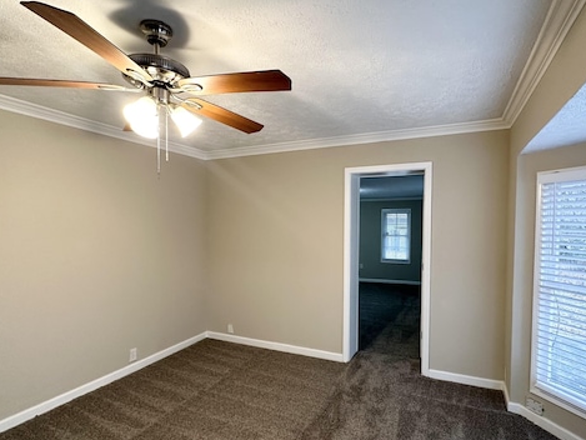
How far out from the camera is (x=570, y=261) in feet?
6.24

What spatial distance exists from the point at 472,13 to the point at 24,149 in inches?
123

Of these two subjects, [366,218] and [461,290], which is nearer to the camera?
[461,290]

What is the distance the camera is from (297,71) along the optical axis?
6.15 feet

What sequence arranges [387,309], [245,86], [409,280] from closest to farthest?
[245,86]
[387,309]
[409,280]

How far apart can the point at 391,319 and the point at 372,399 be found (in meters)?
2.45

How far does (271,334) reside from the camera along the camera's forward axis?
368 cm

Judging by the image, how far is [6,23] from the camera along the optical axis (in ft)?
5.14

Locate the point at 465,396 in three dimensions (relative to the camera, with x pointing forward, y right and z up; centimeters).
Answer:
(244, 155, -159)

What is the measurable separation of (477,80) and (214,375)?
3.36 metres

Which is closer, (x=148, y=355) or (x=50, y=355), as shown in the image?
(x=50, y=355)

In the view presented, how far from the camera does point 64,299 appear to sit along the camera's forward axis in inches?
109

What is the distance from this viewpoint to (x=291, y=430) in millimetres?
2158

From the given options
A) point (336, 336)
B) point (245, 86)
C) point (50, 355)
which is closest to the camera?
point (245, 86)

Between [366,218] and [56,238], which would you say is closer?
[56,238]

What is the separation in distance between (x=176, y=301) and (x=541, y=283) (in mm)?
3696

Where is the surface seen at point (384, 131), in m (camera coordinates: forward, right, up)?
(2.99, 0.94, 0.87)

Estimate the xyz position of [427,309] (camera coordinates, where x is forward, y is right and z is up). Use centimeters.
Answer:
(283, 137, -91)

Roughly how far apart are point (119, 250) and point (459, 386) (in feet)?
11.7

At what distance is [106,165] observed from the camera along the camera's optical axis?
10.2ft

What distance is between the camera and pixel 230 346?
12.3 feet

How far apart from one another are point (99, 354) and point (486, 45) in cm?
382

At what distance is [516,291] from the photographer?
7.35ft
